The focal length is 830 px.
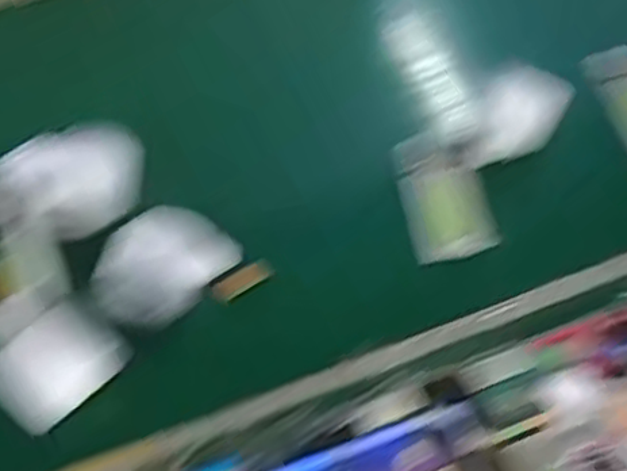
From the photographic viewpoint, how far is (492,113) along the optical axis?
62.7 centimetres

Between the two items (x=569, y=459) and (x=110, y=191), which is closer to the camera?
(x=569, y=459)

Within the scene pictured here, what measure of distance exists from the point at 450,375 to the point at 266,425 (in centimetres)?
12.8

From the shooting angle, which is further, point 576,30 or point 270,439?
point 576,30

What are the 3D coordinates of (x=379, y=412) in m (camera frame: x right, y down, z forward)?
(0.043, 0.116, 0.545)

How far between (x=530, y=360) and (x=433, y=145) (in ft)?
0.590

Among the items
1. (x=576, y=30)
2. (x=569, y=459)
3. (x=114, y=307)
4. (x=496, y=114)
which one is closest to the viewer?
(x=569, y=459)

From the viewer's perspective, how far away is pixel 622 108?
0.678m

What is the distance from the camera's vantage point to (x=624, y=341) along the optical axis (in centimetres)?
57.1

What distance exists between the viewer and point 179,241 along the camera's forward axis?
55.3 centimetres

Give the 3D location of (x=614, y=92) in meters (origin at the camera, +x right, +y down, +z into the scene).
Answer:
(0.251, -0.119, 0.681)

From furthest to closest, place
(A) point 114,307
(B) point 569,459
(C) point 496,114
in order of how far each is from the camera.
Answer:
(C) point 496,114 → (A) point 114,307 → (B) point 569,459

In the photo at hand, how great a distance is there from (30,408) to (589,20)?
0.804 metres

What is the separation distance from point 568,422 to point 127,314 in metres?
0.287

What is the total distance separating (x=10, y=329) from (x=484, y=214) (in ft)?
1.118

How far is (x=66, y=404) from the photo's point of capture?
519mm

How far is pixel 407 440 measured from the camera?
530 millimetres

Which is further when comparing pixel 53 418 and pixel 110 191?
pixel 110 191

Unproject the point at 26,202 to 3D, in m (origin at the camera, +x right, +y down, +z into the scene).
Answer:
(-0.198, -0.023, 0.578)

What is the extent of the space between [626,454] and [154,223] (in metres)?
0.331

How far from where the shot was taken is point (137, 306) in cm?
54.9

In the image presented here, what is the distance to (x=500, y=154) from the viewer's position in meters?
0.627

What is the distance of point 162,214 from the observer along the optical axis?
0.564 meters
